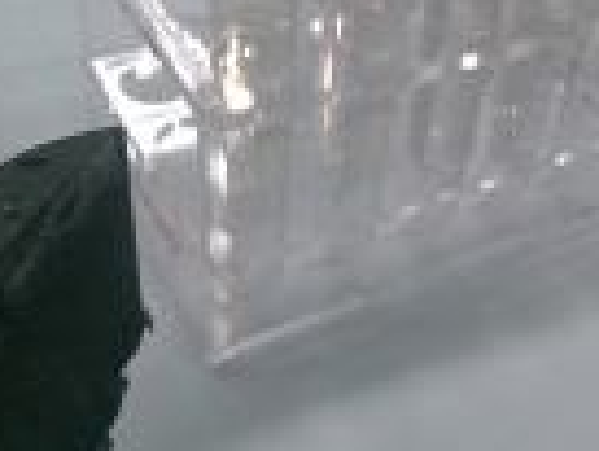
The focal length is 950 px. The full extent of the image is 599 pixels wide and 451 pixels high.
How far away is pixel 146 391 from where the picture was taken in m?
0.212

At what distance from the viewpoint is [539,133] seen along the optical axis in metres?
0.223

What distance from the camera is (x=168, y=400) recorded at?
21.1 centimetres

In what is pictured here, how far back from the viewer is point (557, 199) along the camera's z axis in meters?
0.258

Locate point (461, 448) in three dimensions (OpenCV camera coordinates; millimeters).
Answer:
(35, 47, 203)

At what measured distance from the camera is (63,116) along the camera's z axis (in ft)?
0.917

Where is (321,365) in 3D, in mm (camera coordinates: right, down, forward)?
(6, 31, 218)

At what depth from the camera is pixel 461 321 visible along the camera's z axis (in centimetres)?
22.9

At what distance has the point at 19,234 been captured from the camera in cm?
7.8

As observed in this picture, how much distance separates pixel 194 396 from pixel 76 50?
0.452 ft

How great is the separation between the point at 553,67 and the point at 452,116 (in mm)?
27

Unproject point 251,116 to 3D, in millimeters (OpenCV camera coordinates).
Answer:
(-8, -20, 170)

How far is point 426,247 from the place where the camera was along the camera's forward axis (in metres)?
0.236

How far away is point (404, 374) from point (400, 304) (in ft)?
0.069

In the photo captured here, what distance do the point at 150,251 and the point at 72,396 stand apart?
0.527 feet

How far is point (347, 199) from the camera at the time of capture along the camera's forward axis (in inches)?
8.20
